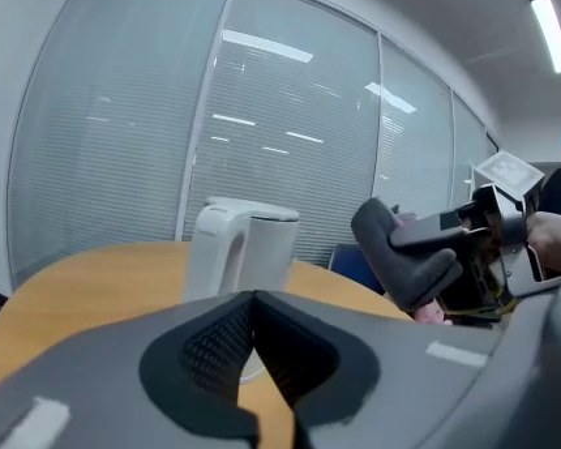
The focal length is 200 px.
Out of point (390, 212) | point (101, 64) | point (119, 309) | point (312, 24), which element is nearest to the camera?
point (390, 212)

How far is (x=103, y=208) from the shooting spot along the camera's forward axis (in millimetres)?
729

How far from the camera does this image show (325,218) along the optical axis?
115.0 cm

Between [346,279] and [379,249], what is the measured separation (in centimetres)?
62.7

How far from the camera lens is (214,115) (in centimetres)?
83.6

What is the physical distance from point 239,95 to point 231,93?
4.3 centimetres

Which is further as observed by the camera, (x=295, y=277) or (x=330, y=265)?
(x=330, y=265)

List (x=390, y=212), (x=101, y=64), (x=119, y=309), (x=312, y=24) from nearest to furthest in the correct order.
(x=390, y=212) < (x=119, y=309) < (x=101, y=64) < (x=312, y=24)

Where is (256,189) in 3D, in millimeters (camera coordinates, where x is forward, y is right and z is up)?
(982, -122, 175)

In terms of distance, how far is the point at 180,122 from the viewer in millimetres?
786

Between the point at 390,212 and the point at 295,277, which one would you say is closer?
the point at 390,212

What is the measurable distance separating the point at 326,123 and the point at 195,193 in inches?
32.71

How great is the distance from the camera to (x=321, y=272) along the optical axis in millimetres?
840

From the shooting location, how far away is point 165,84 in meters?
0.713

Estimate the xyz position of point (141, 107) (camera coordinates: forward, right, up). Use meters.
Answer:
(0.699, -0.660, 0.549)

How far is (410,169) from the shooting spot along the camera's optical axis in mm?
1334

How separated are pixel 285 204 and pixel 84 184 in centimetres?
104.2

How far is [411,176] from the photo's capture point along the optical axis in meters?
1.352

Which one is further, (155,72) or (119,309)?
(155,72)

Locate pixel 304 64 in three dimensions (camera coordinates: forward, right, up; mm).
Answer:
(928, 167, 919)

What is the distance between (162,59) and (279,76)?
25.11 inches

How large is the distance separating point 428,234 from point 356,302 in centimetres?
49.3

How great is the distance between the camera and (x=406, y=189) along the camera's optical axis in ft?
4.429
